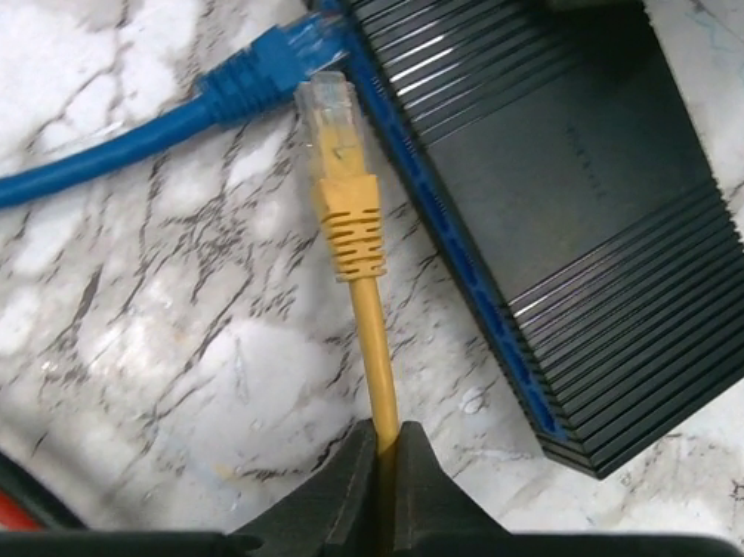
What's the horizontal offset of the yellow plug at pixel x=346, y=206 from the tool tip in this view?
=> 8 mm to the left
What distance along the pointing axis separates the jaws from the yellow plug at pixel x=346, y=206?
=> approx. 21 mm
